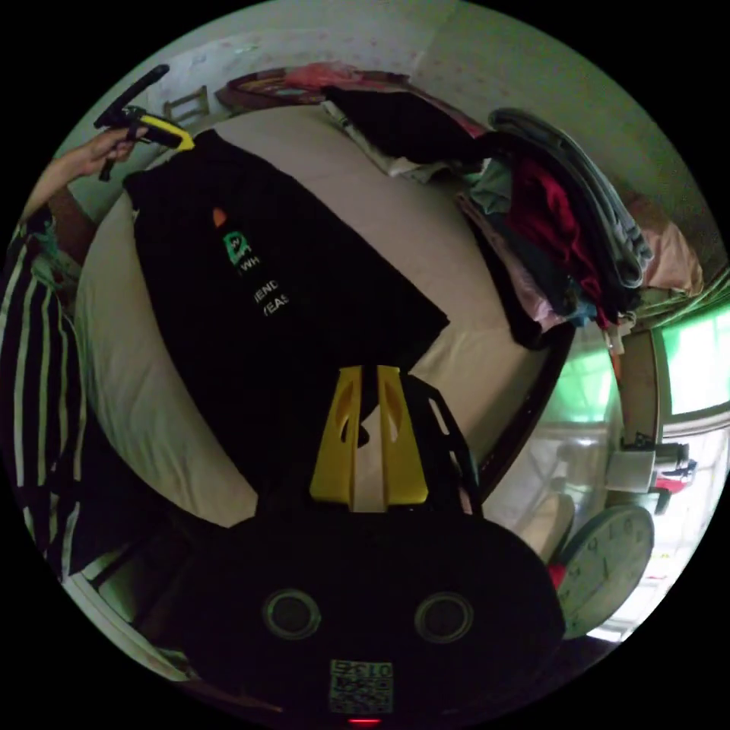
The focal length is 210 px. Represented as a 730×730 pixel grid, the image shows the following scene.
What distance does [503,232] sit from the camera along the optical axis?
0.293m

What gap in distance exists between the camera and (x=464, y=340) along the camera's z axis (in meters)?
0.299

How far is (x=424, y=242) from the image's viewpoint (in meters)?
0.312

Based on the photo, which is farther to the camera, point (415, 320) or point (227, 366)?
point (415, 320)

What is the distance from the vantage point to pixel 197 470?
0.624ft

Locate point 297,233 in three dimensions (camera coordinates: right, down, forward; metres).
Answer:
(-0.099, -0.195, 0.257)

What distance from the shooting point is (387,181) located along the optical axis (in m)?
0.324

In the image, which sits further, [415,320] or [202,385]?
[415,320]

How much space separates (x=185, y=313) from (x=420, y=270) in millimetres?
334

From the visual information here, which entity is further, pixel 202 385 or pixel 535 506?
pixel 535 506

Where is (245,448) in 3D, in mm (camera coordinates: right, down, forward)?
(-134, 84, 205)

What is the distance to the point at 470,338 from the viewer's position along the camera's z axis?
302 millimetres

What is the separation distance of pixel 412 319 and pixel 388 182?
0.311 metres

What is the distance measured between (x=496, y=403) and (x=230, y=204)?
0.533m

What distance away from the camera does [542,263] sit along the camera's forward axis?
26.4 centimetres

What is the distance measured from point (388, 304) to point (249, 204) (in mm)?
278

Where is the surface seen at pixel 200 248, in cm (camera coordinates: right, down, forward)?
(-23.9, -17.6, 21.9)

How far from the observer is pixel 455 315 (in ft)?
0.988

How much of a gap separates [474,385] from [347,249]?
0.879 feet

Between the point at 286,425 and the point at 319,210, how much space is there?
31.2 centimetres

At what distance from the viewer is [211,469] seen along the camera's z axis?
0.195 m
